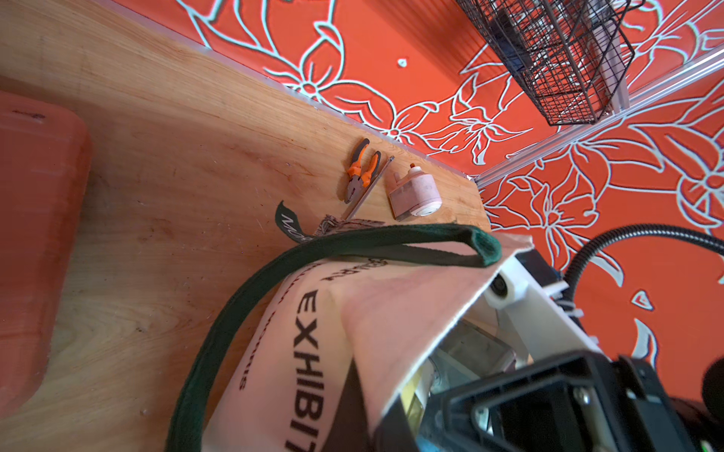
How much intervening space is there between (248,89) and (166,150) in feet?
0.503

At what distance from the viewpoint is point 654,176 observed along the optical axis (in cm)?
59.8

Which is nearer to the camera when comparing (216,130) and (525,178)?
(216,130)

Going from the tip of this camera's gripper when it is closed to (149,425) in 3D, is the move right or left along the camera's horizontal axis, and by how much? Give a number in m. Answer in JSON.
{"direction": "left", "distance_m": 0.167}

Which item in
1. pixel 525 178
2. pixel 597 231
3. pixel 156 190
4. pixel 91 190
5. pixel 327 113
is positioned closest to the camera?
pixel 91 190

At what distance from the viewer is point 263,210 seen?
1.047 feet

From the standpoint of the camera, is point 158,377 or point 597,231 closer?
point 158,377

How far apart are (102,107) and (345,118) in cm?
35.2

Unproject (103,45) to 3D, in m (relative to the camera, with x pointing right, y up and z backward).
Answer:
(-0.277, 0.170, -0.265)

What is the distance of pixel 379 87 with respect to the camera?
1.589 feet

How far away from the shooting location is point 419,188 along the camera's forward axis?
1.460ft

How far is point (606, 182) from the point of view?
0.661 m

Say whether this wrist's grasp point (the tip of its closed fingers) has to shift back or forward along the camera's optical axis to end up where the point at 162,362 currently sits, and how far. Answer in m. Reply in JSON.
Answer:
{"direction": "forward", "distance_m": 0.116}

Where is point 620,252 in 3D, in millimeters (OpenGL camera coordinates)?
(631, -80, -627)

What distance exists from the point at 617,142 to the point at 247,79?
87.2cm

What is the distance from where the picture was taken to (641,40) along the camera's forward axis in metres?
0.487

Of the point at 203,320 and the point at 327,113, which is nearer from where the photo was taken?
the point at 203,320

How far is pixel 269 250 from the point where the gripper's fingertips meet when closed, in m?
0.241

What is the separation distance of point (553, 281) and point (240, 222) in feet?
0.966

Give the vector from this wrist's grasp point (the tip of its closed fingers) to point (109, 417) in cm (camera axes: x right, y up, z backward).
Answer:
(-18.7, -8.5, -8.9)

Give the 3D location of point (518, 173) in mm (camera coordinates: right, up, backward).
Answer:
(494, 137, -823)

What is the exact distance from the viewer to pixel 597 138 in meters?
0.685

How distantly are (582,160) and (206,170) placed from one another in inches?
35.18

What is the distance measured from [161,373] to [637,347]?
0.902m

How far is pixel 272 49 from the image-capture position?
38.7 centimetres

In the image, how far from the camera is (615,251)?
633 mm

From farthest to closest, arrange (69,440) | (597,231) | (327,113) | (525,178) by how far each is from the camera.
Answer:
1. (525,178)
2. (597,231)
3. (327,113)
4. (69,440)
